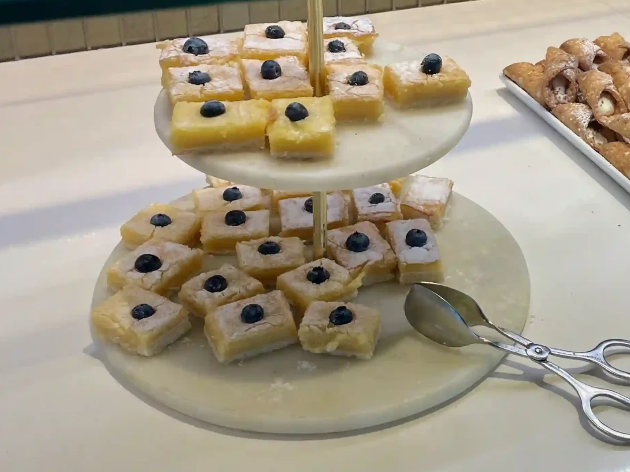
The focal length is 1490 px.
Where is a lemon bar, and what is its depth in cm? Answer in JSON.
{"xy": [219, 125], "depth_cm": 88.4}
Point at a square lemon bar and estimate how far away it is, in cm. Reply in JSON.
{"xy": [141, 320], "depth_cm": 95.0}
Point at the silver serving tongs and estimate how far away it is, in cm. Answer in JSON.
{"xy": [460, 331], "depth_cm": 97.0}
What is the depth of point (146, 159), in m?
1.150
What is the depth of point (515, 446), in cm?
92.3
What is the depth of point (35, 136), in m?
1.163
